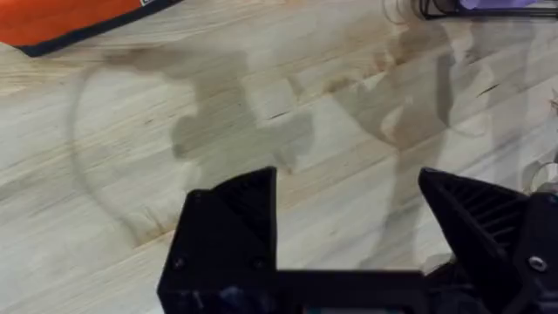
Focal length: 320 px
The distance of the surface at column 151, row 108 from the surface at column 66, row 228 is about 7.2 inches.
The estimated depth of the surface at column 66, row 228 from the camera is 15.6 inches.
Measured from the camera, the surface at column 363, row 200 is 20.7 inches away.
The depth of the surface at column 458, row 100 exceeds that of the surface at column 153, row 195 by 5.4 inches.
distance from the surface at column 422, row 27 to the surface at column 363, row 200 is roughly 11.8 inches
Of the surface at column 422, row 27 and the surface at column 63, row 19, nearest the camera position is the surface at column 63, row 19.
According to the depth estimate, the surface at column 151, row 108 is 16.1 inches from the camera.
